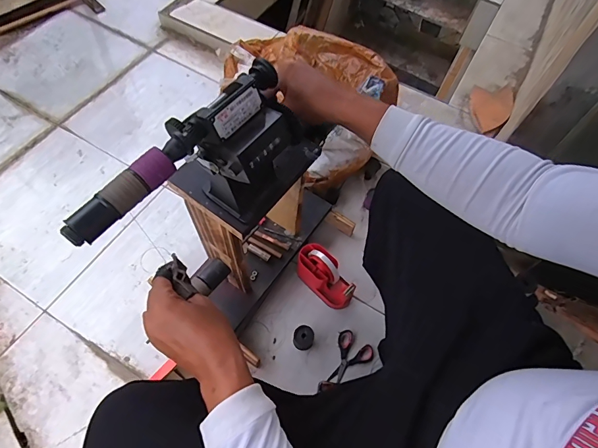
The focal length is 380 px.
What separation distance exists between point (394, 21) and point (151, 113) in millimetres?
1772

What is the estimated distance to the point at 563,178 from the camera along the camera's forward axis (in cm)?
38.5

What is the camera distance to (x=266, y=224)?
2.930 feet

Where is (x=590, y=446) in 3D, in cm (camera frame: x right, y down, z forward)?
(22.6, 17.3, 29.3)

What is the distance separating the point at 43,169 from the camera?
102.7 cm

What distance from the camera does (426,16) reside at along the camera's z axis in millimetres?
2176

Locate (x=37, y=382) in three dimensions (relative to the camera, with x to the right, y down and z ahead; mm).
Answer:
(-538, 326, 775)

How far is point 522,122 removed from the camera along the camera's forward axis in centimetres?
77.9

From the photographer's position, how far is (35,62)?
1226mm

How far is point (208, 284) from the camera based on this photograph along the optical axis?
69.8 centimetres

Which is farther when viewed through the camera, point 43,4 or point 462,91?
point 43,4

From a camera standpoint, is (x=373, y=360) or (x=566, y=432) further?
(x=373, y=360)

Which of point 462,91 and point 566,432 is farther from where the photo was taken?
point 462,91

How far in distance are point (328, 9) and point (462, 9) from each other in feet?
2.491

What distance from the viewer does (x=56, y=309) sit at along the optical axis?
2.779 feet

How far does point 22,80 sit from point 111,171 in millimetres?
503

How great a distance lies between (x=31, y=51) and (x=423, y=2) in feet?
6.674

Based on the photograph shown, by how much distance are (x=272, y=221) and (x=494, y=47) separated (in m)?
1.022

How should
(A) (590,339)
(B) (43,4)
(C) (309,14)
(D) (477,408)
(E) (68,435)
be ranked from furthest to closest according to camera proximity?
(C) (309,14) → (B) (43,4) → (A) (590,339) → (E) (68,435) → (D) (477,408)

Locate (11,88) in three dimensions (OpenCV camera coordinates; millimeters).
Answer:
(-892, -420, 1170)

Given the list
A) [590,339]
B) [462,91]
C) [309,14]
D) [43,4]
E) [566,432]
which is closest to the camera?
[566,432]

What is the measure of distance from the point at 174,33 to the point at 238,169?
3.739 ft

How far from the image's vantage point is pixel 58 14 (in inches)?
52.31
